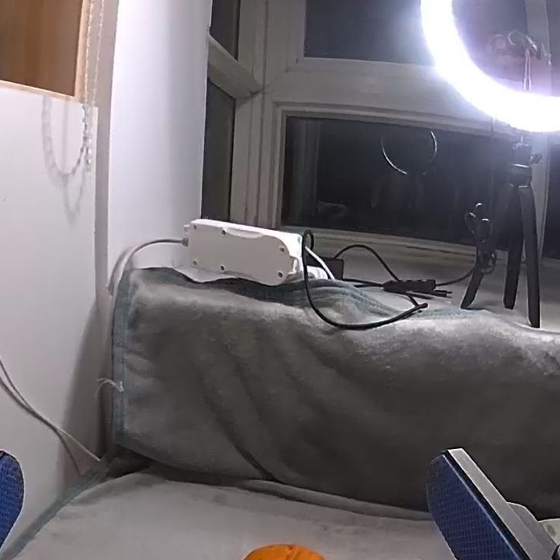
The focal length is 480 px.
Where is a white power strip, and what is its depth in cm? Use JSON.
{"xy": [220, 247], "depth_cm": 50.1}
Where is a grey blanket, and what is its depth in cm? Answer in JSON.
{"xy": [233, 381], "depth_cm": 47.7}
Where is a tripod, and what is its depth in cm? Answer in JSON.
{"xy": [515, 197], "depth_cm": 47.3}
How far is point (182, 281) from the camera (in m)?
0.525
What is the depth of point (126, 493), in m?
0.465
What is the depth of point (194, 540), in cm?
40.5
